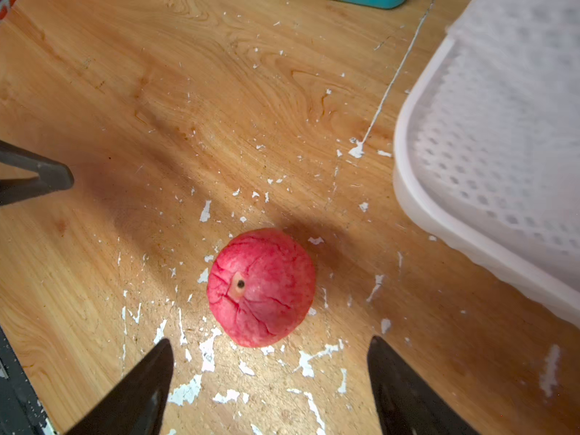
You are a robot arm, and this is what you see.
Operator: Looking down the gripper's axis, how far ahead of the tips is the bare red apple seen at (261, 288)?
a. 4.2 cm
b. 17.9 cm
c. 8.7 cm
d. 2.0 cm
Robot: a.
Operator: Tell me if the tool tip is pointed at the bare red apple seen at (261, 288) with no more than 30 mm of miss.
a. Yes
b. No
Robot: a.
